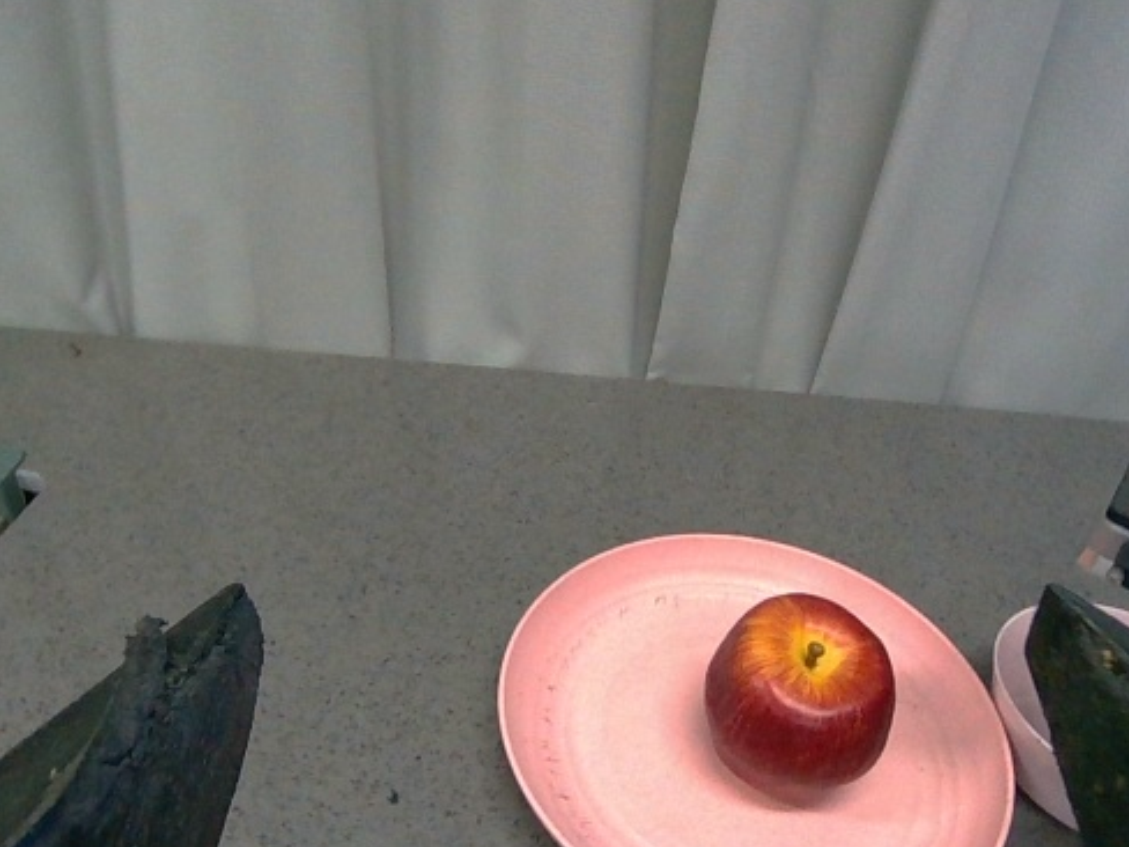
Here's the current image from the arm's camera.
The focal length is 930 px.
How broad is the apple at (799, 676)? Report lengths in millimeters. Number only. 75
Tell me the distance from the viewpoint to the apple at (799, 676). Report lengths in millimeters. Number only. 370
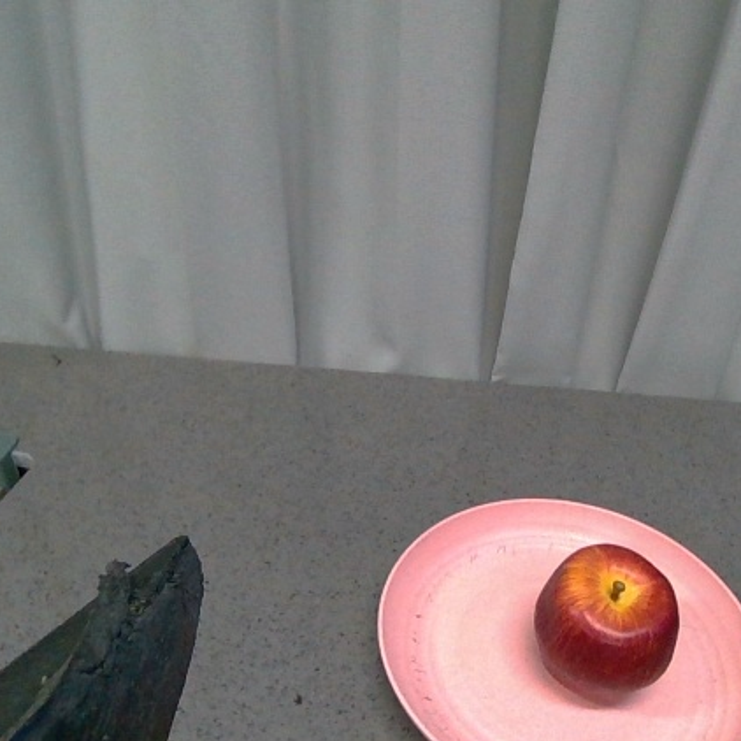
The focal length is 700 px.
Tell me the distance from the viewpoint to the apple at (606, 610). Report lengths in millimeters. Number only. 370
